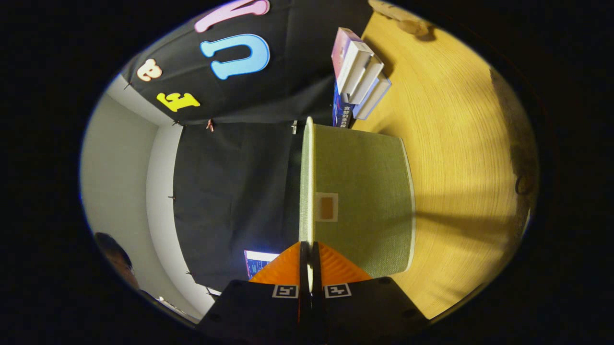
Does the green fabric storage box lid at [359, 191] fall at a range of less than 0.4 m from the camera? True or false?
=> True.
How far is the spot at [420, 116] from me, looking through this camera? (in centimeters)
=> Roughly 18.8 cm.
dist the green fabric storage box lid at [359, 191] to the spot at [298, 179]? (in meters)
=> Roughly 0.851 m.
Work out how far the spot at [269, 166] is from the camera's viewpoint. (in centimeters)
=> Roughly 104.6 cm.
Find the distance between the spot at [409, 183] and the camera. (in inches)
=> Roughly 8.7 in.
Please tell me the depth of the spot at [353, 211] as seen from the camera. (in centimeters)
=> Roughly 19.1 cm.
